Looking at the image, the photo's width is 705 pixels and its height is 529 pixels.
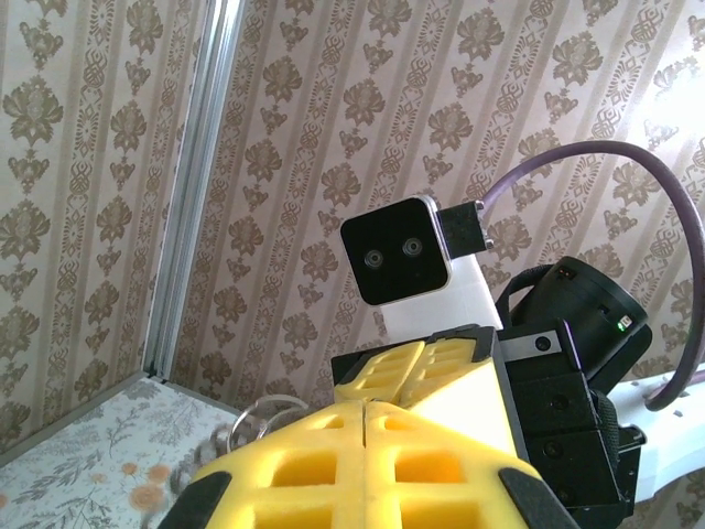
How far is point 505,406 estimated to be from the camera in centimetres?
11.5

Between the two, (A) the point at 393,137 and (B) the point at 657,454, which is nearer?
(B) the point at 657,454

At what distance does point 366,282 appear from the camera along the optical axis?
191 millimetres

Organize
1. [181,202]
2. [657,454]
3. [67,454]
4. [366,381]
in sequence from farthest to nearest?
1. [181,202]
2. [67,454]
3. [657,454]
4. [366,381]

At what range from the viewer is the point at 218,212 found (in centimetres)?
76.5

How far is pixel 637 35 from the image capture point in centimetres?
58.5

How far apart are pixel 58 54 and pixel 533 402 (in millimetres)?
571

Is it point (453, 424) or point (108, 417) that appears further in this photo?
point (108, 417)

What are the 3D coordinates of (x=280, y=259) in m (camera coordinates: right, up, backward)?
(-0.134, 0.010, -0.757)

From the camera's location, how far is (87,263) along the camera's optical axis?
606 mm

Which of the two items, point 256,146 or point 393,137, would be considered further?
point 256,146

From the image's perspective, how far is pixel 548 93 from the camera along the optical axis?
2.039 feet

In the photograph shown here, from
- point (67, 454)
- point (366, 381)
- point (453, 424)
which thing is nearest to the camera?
point (453, 424)

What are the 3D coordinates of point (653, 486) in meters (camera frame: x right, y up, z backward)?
(0.187, -0.139, -0.267)

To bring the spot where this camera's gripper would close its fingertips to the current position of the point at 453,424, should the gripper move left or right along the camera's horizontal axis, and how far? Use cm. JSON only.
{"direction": "right", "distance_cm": 2.2}

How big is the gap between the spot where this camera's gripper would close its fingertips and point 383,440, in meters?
0.022

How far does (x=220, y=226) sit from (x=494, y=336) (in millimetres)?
696

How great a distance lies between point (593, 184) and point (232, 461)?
2.267ft

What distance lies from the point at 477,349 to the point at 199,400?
730mm

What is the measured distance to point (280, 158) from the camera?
0.723 m

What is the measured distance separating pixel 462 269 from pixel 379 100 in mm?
549

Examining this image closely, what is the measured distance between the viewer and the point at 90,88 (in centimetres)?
51.6

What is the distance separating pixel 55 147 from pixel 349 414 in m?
0.568

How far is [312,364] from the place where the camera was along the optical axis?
782mm

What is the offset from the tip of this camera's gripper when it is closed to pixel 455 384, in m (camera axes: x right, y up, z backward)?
(0.024, 0.004, -0.016)

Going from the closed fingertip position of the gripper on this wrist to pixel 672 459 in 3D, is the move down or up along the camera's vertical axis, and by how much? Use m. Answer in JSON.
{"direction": "down", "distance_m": 0.089}

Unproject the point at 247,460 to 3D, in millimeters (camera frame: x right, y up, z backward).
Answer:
(-17, -31, -67)
